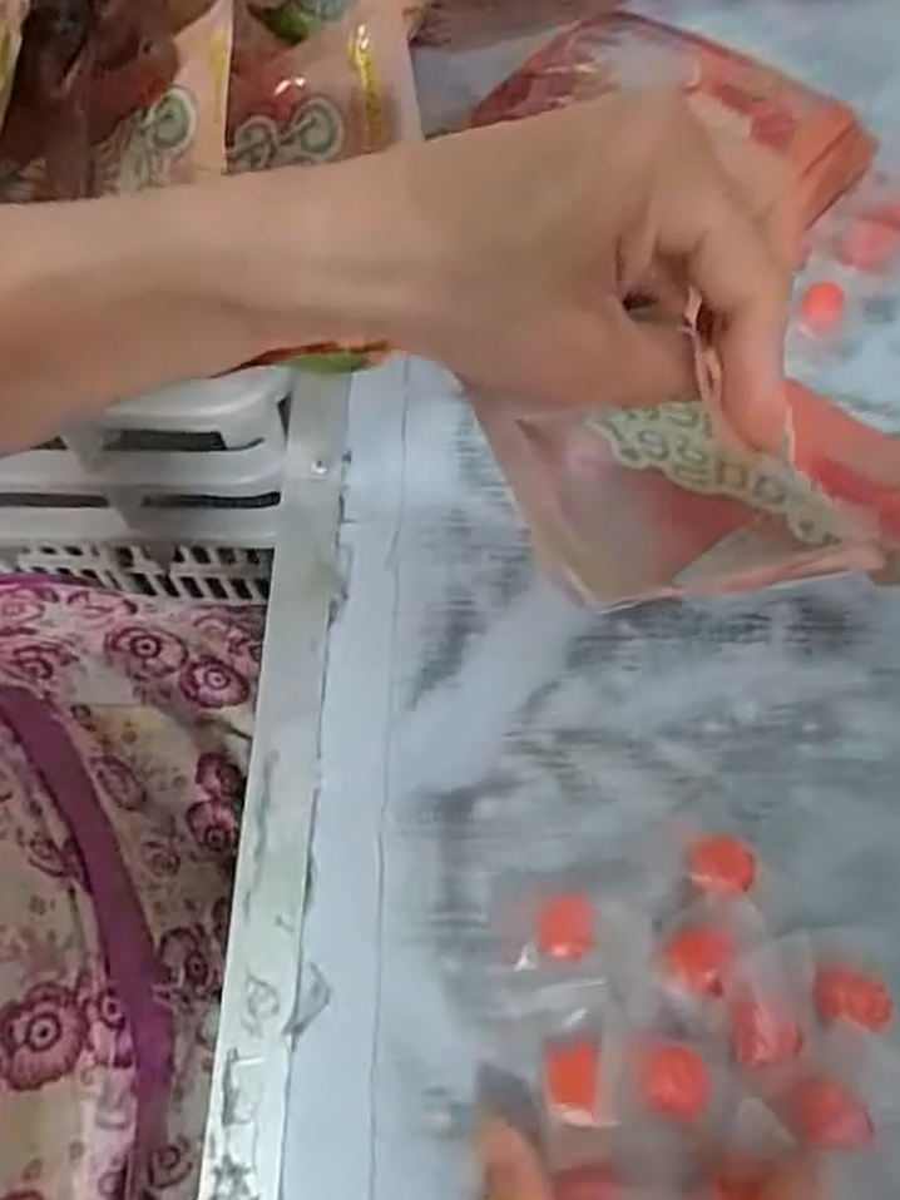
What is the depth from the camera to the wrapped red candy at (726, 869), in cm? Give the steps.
Opposite edges: (687, 865), (756, 865)
Real size across the view ≈ 2.4 cm
Size in the image = 756 − 687 = 69 px
Focal length ≈ 910 px
Distance from the camera = focal length × real size ÷ size in the image = 910 × 2.4 ÷ 69 = 31.7 cm
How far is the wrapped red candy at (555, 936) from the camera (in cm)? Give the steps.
Opposite edges: (521, 947), (594, 947)
Real size across the view ≈ 2.5 cm
Size in the image = 594 − 521 = 73 px
Distance from the camera = focal length × real size ÷ size in the image = 910 × 2.5 ÷ 73 = 31.2 cm
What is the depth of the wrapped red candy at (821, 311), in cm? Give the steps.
Opposite edges: (821, 281), (821, 334)
Real size across the view ≈ 2.4 cm
Size in the image = 334 − 281 = 53 px
Distance from the camera = focal length × real size ÷ size in the image = 910 × 2.4 ÷ 53 = 41.2 cm
